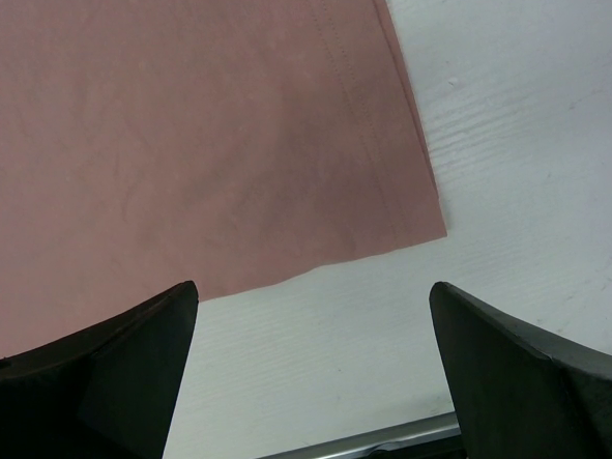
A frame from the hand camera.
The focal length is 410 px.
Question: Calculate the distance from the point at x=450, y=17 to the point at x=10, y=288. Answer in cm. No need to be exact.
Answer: around 30 cm

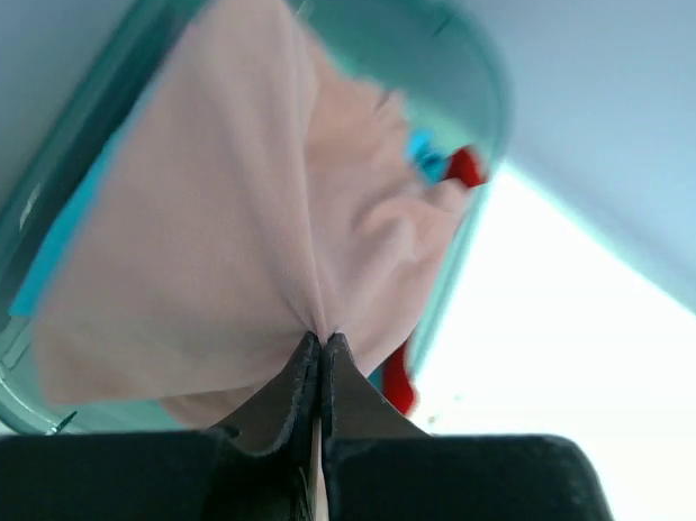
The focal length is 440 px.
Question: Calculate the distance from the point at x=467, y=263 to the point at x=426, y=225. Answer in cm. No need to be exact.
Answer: around 17 cm

